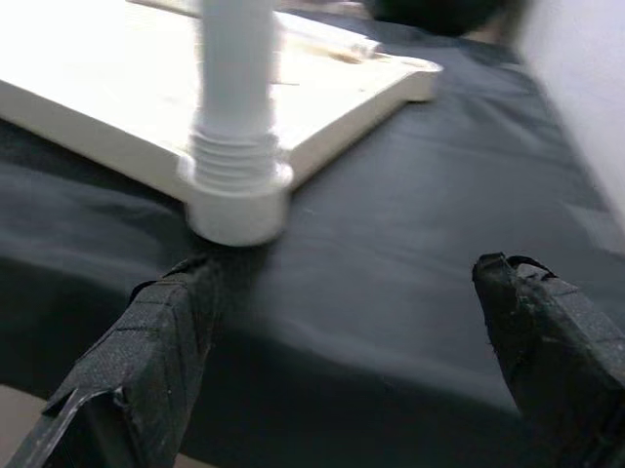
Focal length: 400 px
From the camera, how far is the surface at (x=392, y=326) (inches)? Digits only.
7.0

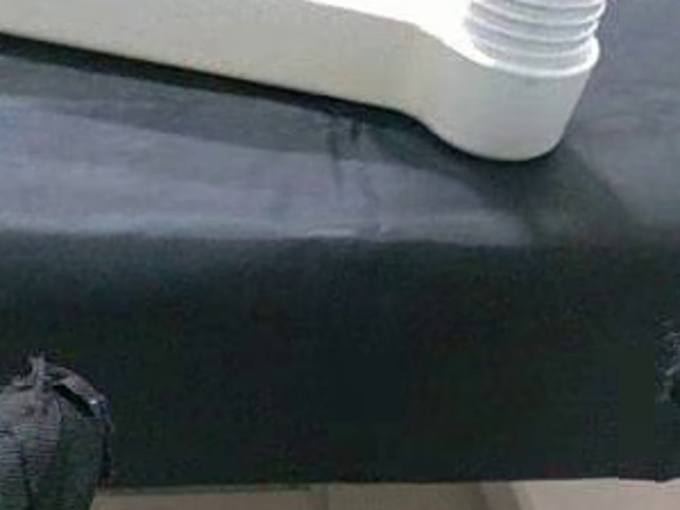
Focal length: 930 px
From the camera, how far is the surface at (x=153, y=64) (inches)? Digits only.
11.6

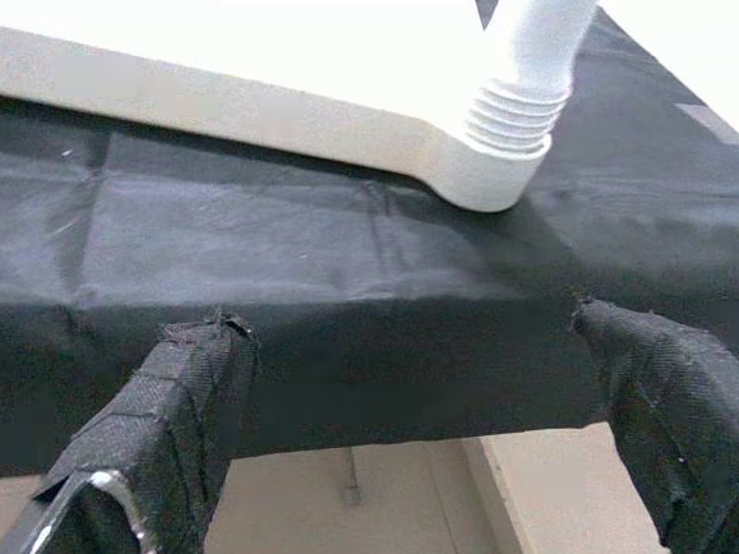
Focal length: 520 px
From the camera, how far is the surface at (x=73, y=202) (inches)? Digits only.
8.9

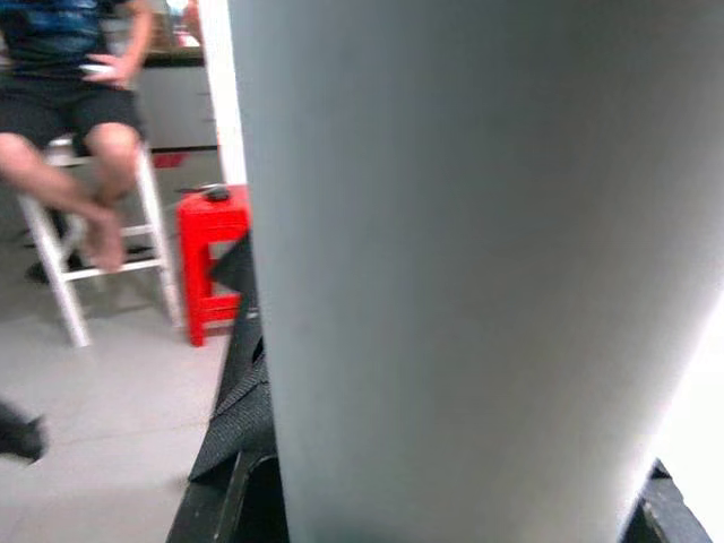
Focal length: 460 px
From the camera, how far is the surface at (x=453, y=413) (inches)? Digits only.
1.9

